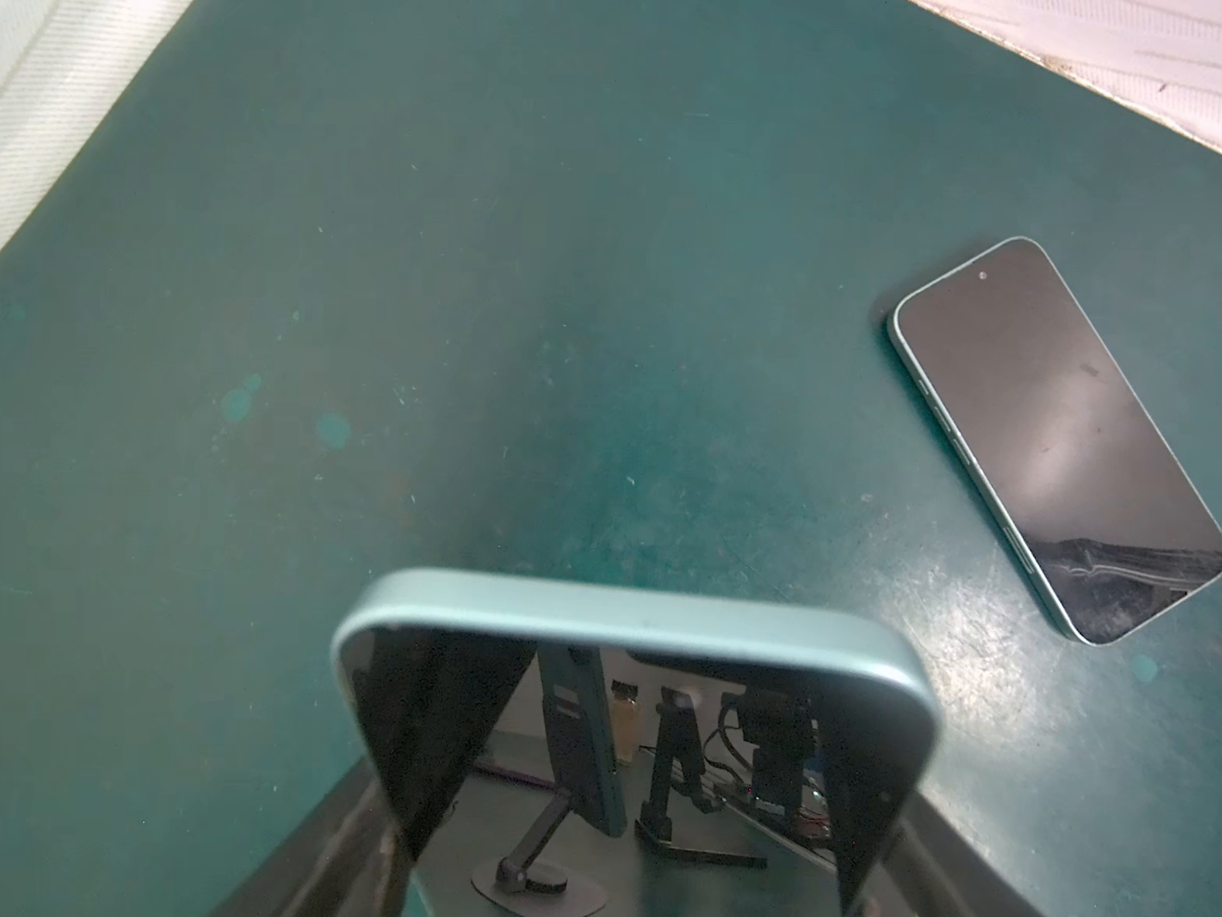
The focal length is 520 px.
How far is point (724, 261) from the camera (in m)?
0.232
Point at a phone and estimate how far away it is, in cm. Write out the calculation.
Pixel: (1104, 517)
Opposite edges: (980, 488), (1134, 392)
Size in the image = sqrt((1134 - 980)**2 + (488 - 392)**2) = 181 px
True size ~ 7.7 cm
Depth = focal length * true size / size in the image = 520 * 7.7 / 181 = 22.1 cm
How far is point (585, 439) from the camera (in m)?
0.221
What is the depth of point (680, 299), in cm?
23.0
